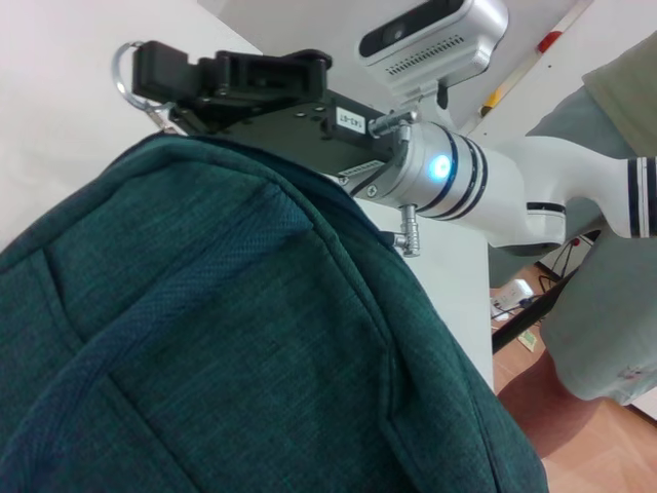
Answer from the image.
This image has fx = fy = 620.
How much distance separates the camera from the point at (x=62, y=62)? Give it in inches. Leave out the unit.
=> 19.6
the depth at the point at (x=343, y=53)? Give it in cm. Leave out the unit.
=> 147.5
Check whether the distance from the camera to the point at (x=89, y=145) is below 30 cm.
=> No
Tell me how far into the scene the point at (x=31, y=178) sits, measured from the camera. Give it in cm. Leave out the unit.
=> 40.6
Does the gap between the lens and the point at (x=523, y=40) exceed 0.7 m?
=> Yes
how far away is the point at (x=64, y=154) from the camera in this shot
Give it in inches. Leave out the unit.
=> 17.2
